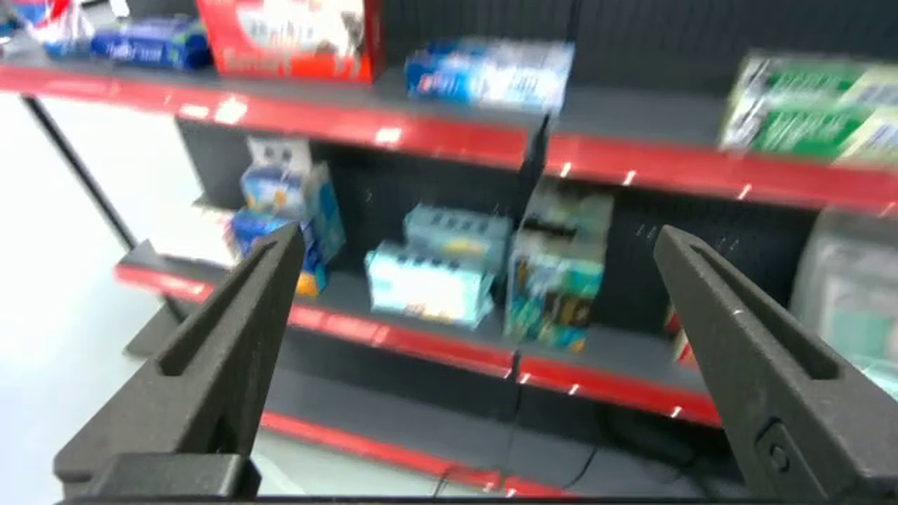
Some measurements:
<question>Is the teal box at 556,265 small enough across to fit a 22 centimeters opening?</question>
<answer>yes</answer>
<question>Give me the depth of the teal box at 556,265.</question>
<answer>Estimated at 0.667 meters.</answer>
